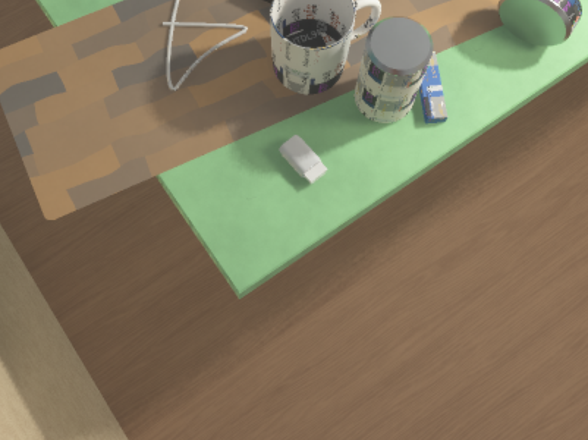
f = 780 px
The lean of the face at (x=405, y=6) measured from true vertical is 90°.
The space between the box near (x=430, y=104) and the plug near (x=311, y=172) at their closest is 124 mm.
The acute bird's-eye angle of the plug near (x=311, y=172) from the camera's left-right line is 50°.
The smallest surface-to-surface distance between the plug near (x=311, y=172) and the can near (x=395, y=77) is 73 mm.
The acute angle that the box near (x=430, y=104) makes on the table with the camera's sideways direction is 84°.
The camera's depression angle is 73°.
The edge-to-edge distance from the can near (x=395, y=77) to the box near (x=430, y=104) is 8 mm.
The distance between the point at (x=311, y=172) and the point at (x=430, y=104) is 153 mm.
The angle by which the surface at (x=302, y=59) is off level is 89°.
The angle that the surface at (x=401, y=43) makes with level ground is 0°.
